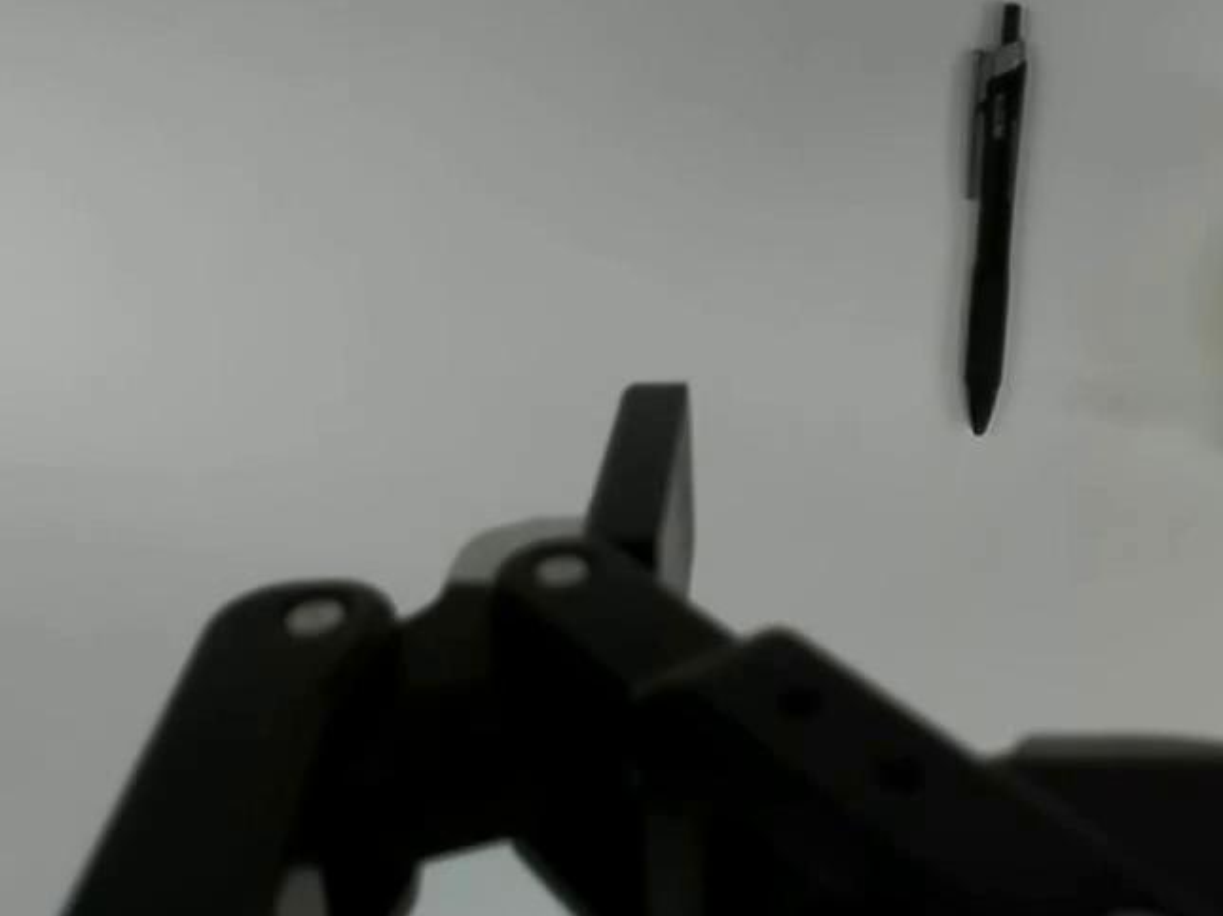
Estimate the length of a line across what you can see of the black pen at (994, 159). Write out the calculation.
Real span ≈ 13.9 cm
Edges: (975, 433), (1005, 5)
Span in pixels = √((1005 − 975)² + (433 − 5)²) = 429 px
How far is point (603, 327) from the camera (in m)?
0.457
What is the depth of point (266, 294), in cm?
46.3
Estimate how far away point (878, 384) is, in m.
0.457
